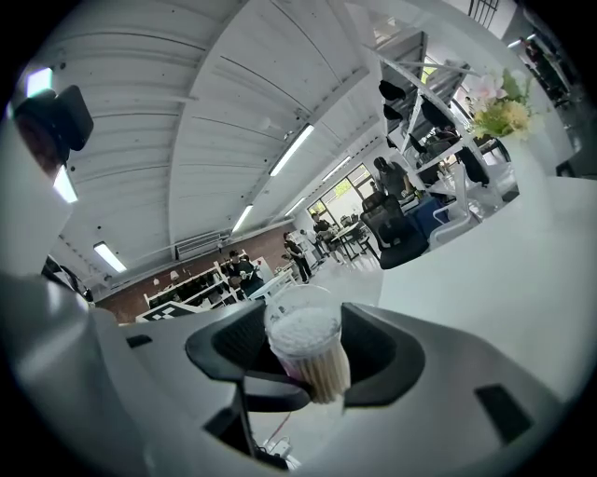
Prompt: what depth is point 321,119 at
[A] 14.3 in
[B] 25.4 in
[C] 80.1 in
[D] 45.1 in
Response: C

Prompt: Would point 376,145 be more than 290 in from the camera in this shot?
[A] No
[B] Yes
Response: A

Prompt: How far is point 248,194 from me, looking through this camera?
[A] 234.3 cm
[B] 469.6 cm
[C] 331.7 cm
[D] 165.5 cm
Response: C

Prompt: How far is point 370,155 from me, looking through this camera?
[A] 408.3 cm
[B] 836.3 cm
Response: A

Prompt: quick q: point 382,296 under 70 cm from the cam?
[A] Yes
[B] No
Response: A

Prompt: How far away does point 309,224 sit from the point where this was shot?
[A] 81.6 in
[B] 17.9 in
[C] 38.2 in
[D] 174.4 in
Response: D

